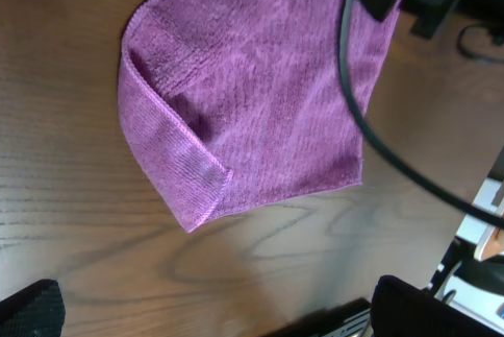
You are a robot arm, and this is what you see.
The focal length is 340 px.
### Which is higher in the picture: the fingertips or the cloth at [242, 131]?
the cloth at [242, 131]

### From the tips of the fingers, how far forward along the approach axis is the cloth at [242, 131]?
0.194 m

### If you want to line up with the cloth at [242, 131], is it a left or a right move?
right

